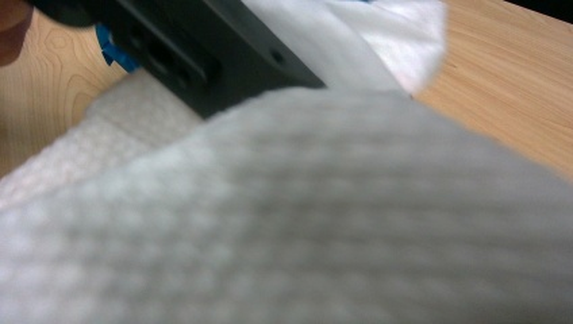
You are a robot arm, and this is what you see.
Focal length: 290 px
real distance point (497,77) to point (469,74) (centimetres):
2.4
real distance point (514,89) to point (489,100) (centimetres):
3.2
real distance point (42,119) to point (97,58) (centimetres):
8.1
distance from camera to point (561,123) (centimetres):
21.3
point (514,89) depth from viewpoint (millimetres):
239
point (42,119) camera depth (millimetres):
200
